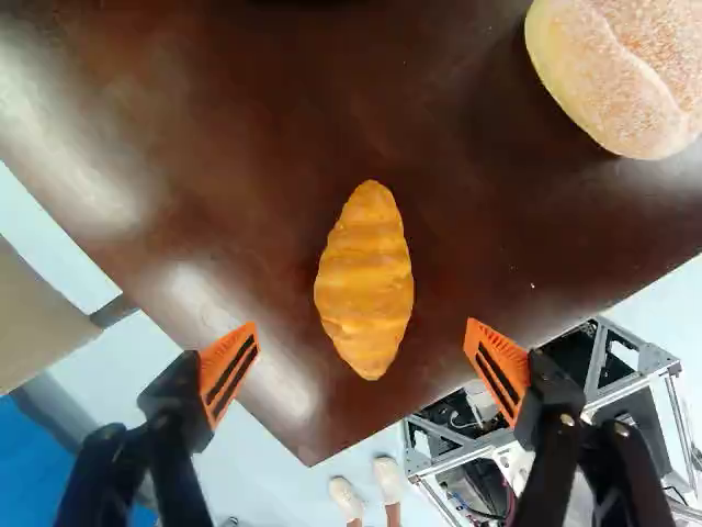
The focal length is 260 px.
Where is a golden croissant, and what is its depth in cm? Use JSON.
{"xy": [364, 284], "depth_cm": 15.9}
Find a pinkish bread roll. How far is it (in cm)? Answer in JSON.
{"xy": [618, 60], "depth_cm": 11.2}
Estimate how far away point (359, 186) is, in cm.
16.6
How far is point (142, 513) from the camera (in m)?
1.381
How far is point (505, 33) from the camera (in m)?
0.153
